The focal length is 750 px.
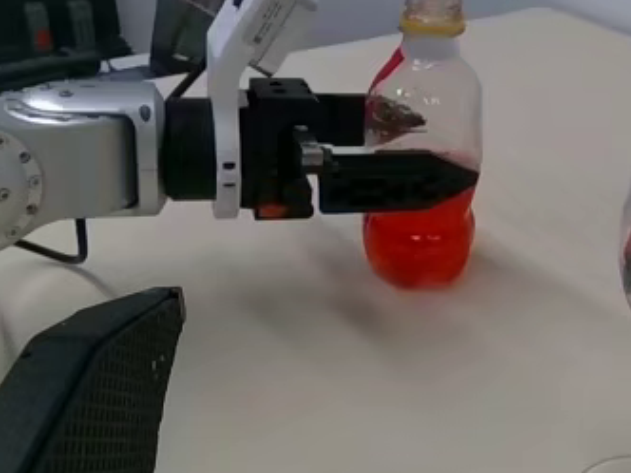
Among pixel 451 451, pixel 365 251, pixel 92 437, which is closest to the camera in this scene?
pixel 92 437

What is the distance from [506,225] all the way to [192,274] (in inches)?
7.76

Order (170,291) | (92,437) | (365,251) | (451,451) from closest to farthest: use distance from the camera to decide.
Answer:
(92,437)
(170,291)
(451,451)
(365,251)

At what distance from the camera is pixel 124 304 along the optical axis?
8.9 centimetres

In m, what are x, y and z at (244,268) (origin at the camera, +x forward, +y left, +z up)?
(0.439, 0.040, -0.019)

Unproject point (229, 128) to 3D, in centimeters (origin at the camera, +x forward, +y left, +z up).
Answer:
(34.3, 3.8, 4.9)

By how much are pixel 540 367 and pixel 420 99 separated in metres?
0.143

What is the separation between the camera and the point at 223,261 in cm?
44.6

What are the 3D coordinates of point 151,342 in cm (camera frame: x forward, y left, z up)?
(8.9, 1.9, -1.2)

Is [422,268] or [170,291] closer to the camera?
[170,291]

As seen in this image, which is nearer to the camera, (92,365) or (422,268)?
(92,365)

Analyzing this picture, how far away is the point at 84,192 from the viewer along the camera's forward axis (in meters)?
0.339

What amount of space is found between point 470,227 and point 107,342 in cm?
35.6

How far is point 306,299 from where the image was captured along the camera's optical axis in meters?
0.409

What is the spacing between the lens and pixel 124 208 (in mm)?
356

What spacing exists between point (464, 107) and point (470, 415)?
0.152m

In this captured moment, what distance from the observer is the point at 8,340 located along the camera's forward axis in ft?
1.277

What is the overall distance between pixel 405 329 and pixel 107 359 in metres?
0.318

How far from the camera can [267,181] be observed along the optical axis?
1.191 feet

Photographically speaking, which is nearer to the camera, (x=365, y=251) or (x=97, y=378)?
(x=97, y=378)

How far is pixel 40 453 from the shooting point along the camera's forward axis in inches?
2.47

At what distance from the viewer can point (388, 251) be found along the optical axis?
1.343 feet
